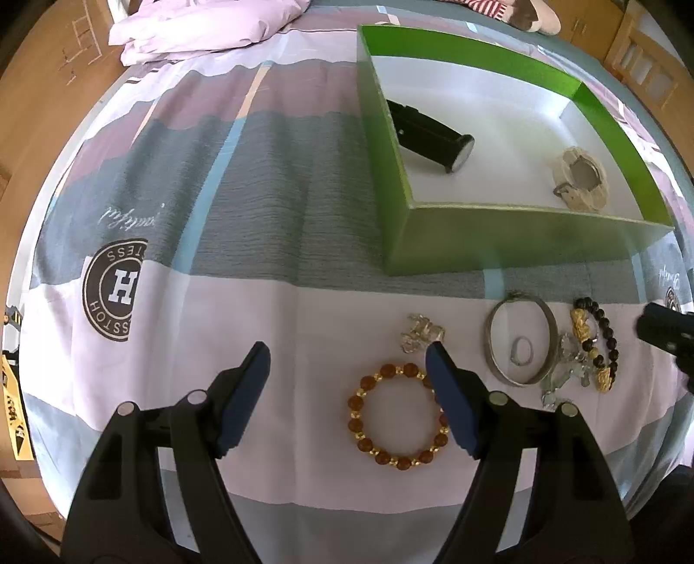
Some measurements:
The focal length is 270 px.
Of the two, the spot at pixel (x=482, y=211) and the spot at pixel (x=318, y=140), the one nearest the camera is the spot at pixel (x=482, y=211).
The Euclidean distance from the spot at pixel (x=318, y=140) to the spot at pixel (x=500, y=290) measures 6.9 inches.
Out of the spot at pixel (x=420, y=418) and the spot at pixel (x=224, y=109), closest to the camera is the spot at pixel (x=420, y=418).
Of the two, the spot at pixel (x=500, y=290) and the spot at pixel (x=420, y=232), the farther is the spot at pixel (x=500, y=290).
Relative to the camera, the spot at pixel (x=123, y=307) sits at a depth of 5.8 inches.
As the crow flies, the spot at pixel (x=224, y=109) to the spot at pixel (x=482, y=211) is 10.2 inches.
